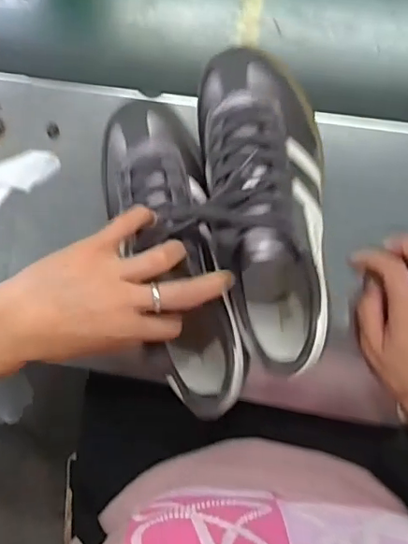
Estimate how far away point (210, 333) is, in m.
0.417
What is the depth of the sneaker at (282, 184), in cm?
43.3
